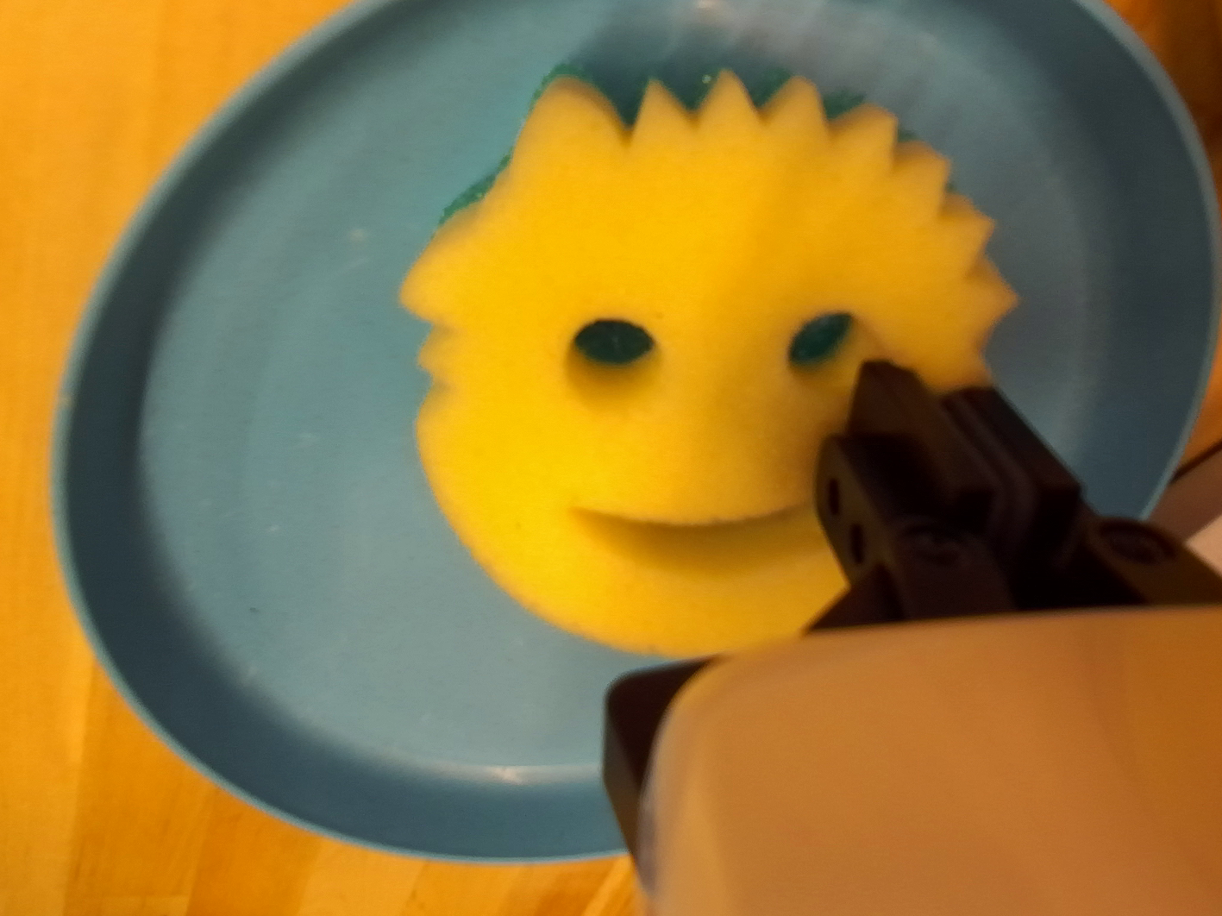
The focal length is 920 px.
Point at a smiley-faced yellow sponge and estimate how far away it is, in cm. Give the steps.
Location: (658, 417)
Edge pixels: (511, 597), (842, 115)
Size in the image = sqrt((842 - 511)^2 + (597 - 115)^2) = 585 px
Actual size ≈ 9.4 cm
Depth = focal length * actual size / size in the image = 920 * 9.4 / 585 = 14.8 cm
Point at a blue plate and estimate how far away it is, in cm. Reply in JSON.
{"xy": [262, 451], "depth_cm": 19.3}
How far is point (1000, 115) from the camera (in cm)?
18.1
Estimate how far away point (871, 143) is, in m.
0.130
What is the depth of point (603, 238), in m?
0.133
